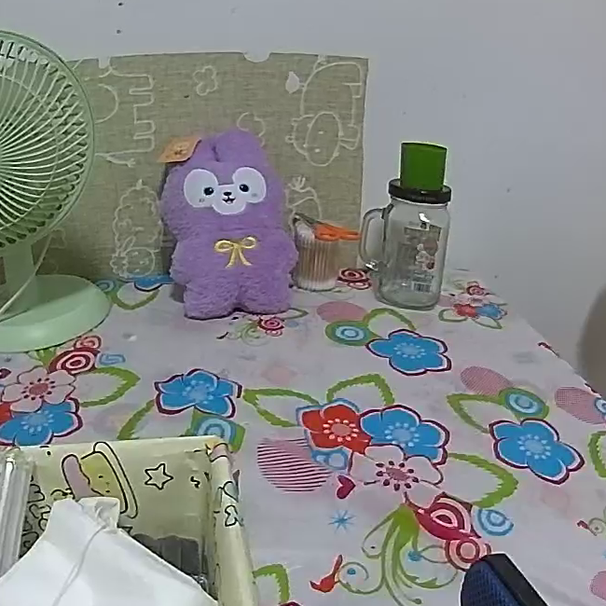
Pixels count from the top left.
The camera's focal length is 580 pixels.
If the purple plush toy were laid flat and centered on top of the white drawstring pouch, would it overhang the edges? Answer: Yes
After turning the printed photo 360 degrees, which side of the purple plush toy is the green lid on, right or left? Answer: Right
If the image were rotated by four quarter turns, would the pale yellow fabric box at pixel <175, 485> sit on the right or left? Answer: Left
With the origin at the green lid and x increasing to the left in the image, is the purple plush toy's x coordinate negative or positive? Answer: Positive
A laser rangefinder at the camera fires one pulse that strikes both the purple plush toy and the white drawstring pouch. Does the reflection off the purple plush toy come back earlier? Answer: No
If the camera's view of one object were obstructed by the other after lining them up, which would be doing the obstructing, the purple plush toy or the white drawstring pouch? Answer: The white drawstring pouch
